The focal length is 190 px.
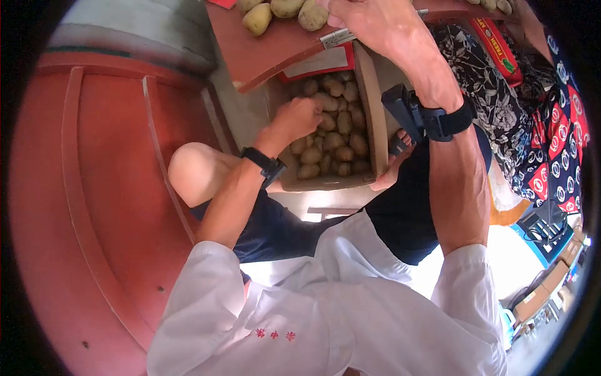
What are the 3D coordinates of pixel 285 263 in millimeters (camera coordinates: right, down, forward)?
(-32, 151, 378)

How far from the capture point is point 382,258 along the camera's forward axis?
0.358 metres

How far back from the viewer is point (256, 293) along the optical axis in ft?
0.980

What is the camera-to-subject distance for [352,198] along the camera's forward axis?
73.8 centimetres

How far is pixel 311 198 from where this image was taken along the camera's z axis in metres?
0.782

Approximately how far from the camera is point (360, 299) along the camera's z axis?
0.239 metres

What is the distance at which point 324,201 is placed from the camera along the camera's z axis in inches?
30.32

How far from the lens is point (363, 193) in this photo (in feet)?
2.390

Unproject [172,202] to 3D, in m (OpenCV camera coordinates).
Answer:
(-0.357, 0.035, 0.447)

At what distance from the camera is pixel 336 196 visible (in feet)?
2.471

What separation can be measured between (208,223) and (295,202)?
50.4cm

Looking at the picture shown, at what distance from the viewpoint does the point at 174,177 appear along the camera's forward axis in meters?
0.309

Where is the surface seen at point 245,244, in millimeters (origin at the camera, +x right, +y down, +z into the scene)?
(-121, 117, 397)
